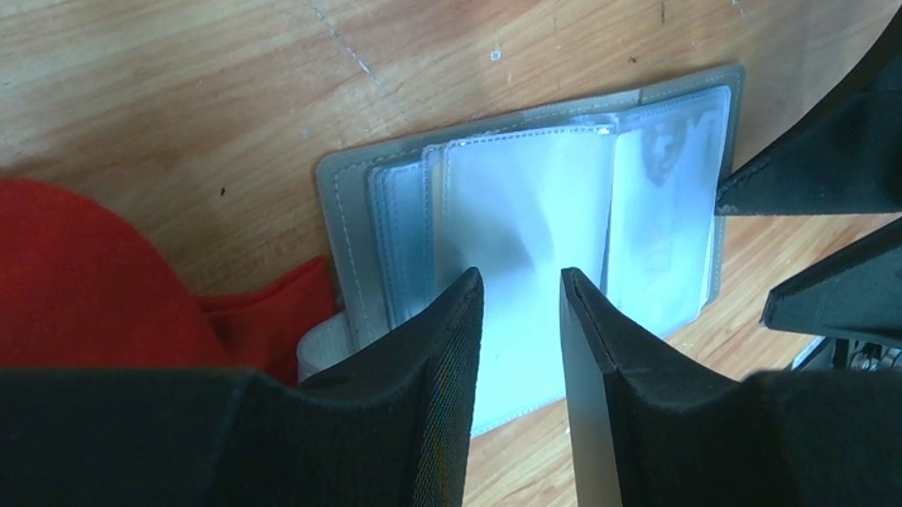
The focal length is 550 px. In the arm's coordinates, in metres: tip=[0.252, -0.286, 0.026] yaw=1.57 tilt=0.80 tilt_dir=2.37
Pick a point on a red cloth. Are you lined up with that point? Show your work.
Red cloth: at (84, 304)
Spot straight below the gripper: (498, 264)
Gap right in the picture ~ -0.091 m
Gap up in the picture ~ 0.021 m (as if seen from straight overhead; perspective puts the point's pixel below the landing spot)
Picture right, in the arm's axes = (cos(yaw), sin(yaw)) = (cos(1.57), sin(1.57)) = (0.001, 1.000)
Picture up, in the arm's axes = (-sin(yaw), cos(yaw)) = (-1.000, 0.001)
Move = gap right * picture right + gap up * picture up = -0.091 * (0.001, 1.000) + 0.021 * (-1.000, 0.001) = (-0.021, -0.091) m
New position = tip + move = (0.252, -0.286) + (-0.021, -0.091) = (0.231, -0.377) m
Length of the move = sqrt((-0.021)**2 + (-0.091)**2) = 0.093 m
Lined up (within 0.02 m)? 0.093 >= 0.02, so no
